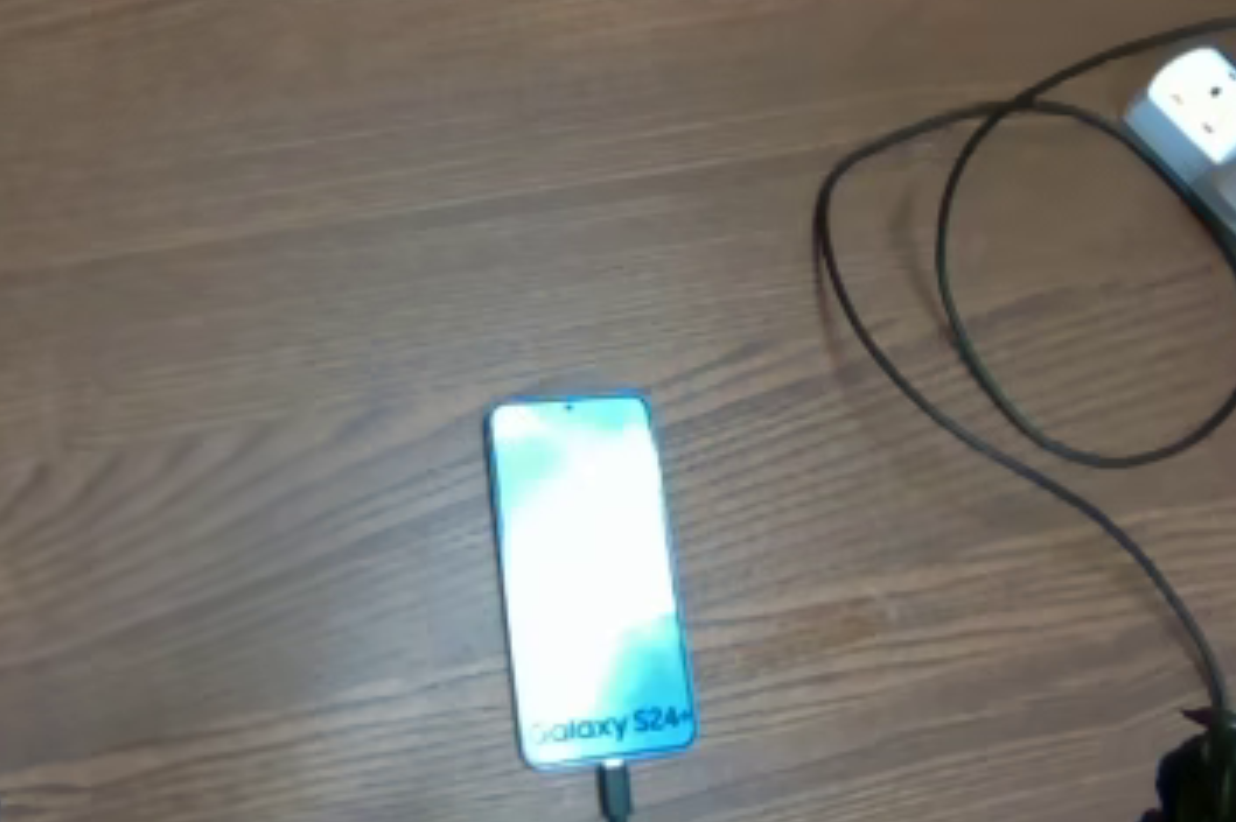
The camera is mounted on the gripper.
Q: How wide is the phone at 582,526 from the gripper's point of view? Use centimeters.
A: Approximately 7cm.
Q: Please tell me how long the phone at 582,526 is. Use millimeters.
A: Around 154mm long.
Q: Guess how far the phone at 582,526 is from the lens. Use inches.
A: Maybe 20in.
